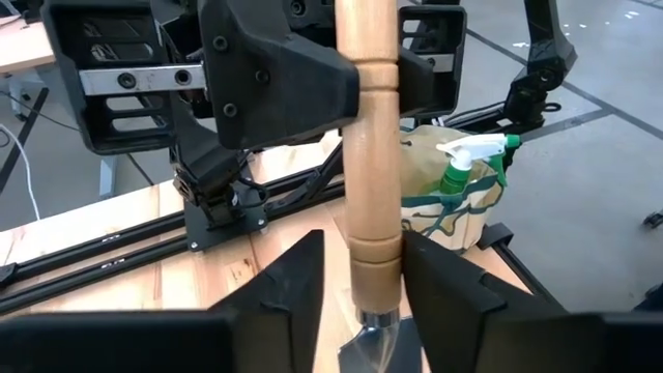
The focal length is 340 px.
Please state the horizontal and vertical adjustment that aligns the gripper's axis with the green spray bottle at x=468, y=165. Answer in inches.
6.3 in right, then 2.4 in down.
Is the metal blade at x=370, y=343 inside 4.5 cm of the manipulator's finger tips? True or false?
True.
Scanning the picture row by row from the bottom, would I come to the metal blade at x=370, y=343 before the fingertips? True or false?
True.
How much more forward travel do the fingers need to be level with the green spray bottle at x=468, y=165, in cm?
31.6 cm.
